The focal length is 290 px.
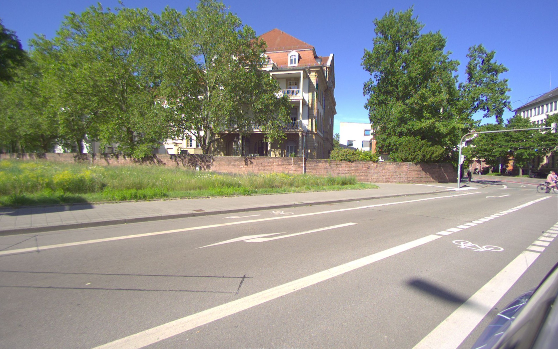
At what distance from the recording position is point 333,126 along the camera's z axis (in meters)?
65.9

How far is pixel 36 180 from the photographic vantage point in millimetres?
10386

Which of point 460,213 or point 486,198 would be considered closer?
point 460,213

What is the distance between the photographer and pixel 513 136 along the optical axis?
239 ft

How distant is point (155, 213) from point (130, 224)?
3.69ft

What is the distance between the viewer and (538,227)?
801 cm

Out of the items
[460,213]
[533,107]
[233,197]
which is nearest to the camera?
[460,213]

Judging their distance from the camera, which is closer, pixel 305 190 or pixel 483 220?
pixel 483 220

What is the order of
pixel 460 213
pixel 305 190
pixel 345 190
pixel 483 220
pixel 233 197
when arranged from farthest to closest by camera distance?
1. pixel 345 190
2. pixel 305 190
3. pixel 233 197
4. pixel 460 213
5. pixel 483 220

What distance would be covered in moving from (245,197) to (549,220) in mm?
11046

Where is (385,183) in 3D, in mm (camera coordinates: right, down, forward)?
(10744, 1112, 28190)

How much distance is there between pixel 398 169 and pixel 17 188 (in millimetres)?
30900

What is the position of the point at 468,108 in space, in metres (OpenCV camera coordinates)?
(21.73, -6.78, 32.40)

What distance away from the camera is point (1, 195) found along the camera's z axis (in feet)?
31.8

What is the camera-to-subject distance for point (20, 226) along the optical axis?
6705 millimetres

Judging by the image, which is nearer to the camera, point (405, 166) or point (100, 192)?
point (100, 192)

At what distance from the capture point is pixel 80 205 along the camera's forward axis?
951cm

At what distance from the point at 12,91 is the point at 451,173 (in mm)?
52200

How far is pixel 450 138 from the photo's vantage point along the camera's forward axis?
103 ft

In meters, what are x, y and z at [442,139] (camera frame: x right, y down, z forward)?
(18.69, -3.38, 32.32)

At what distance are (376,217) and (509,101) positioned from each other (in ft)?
96.6

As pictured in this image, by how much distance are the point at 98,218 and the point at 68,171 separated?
19.0 ft

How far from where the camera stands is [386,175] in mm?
30861
